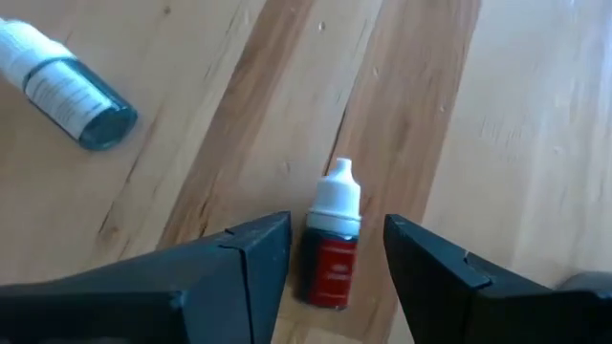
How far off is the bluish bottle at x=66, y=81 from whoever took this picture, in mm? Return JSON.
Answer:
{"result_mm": 84}
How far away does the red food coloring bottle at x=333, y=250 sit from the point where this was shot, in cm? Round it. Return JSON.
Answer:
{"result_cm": 10}
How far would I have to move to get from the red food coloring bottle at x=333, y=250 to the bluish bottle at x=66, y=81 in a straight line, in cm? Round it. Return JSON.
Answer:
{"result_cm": 9}
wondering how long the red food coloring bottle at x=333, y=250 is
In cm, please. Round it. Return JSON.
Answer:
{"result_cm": 5}
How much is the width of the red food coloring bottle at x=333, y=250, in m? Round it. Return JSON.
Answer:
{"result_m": 0.02}
